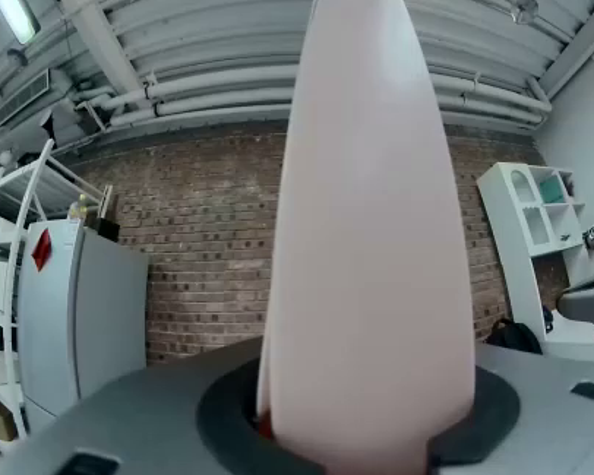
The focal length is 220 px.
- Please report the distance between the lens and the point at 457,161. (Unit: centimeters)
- Around 139 centimetres.
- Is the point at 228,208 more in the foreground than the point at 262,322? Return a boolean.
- False
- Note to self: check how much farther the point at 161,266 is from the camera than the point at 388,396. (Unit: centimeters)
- Around 131 centimetres.
